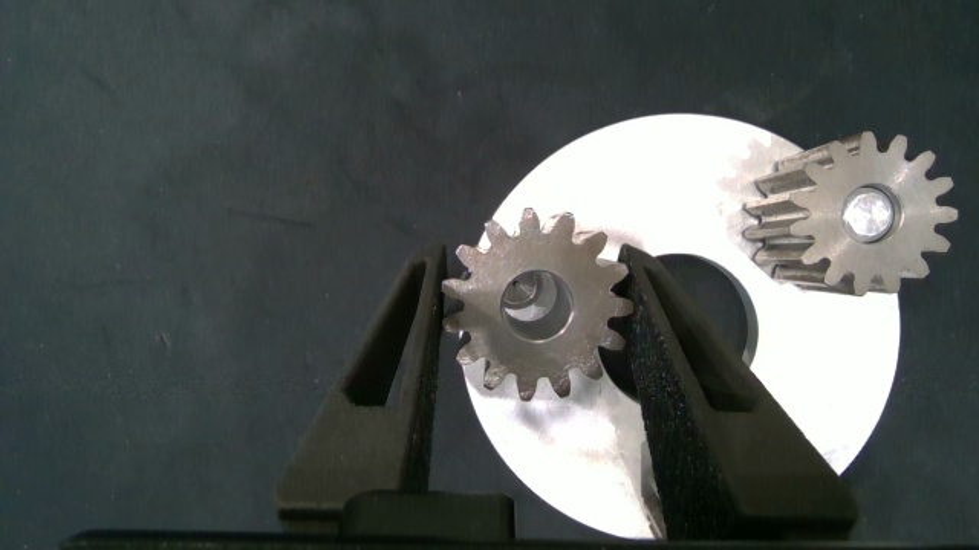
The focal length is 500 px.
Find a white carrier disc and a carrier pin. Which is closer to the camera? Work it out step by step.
White carrier disc: at (805, 388), depth ≈ 15.5 cm
Carrier pin: at (869, 213), depth ≈ 13.0 cm
Depths: 13.0 < 15.5
Closer: carrier pin
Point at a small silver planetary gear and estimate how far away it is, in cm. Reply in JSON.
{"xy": [539, 306], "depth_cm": 11.7}
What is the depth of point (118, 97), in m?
0.166
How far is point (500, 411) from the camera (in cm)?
15.9
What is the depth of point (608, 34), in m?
0.160
